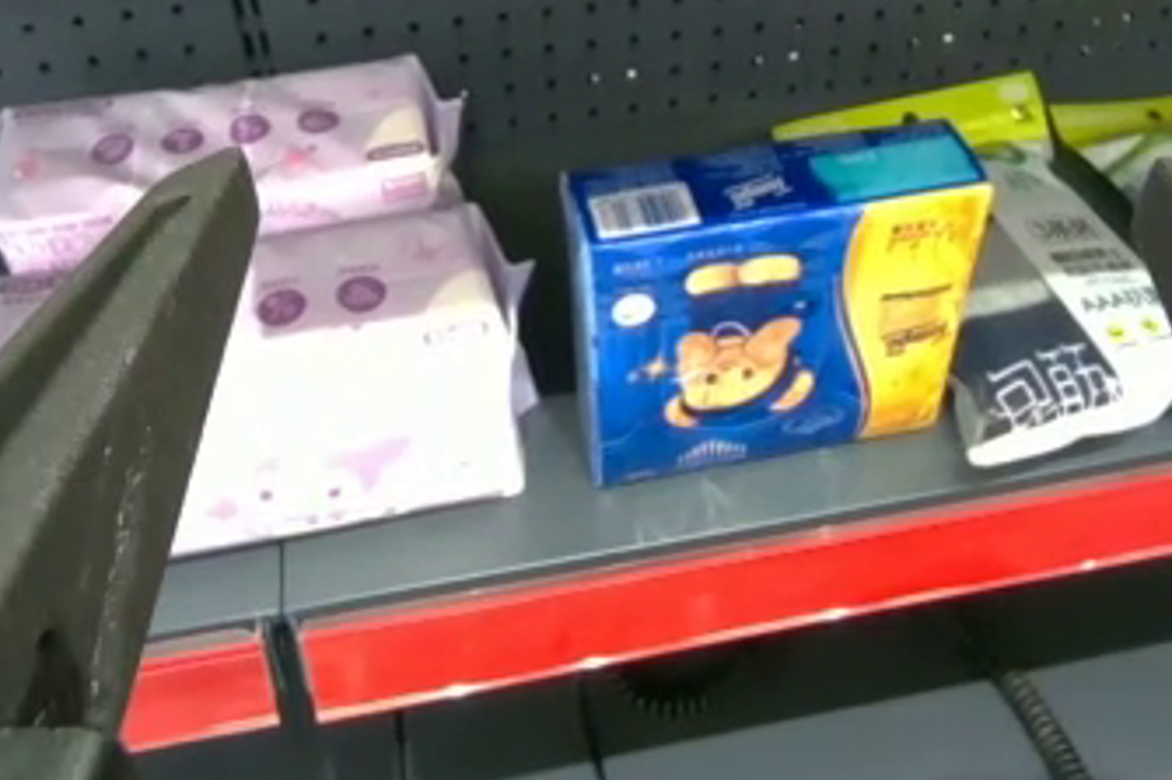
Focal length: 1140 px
Question: How wide is the blue carton, so I know how far to open the claw? (Unit: cm) A rough figure will do.
Answer: 16 cm.

Question: depth from camera for the blue carton
(Unit: cm) A rough figure will do.
Answer: 45 cm.

